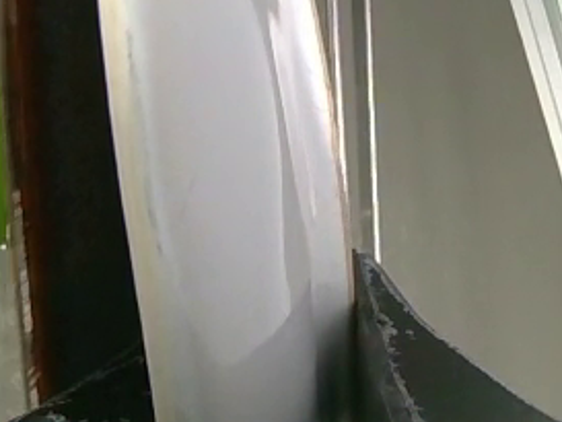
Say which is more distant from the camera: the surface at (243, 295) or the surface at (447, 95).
Out of the surface at (243, 295) and the surface at (447, 95), the one further from the camera is the surface at (447, 95).
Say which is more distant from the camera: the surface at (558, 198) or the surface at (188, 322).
Out of the surface at (558, 198) and the surface at (188, 322), the one further from the camera is the surface at (558, 198).
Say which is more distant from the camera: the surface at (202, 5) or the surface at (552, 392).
Out of the surface at (202, 5) and the surface at (552, 392), the one further from the camera is the surface at (552, 392).
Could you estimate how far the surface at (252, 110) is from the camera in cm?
In camera coordinates, the surface at (252, 110) has a depth of 8.9 cm.
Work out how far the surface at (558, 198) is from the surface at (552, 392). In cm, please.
Straight-line distance, the surface at (558, 198) to the surface at (552, 392): 8.4 cm.
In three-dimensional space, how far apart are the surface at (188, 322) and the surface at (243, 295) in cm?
The segment joining the surface at (188, 322) and the surface at (243, 295) has a length of 0.8 cm.
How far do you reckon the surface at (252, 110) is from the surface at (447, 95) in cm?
The actual distance between the surface at (252, 110) and the surface at (447, 95) is close to 23.6 cm.
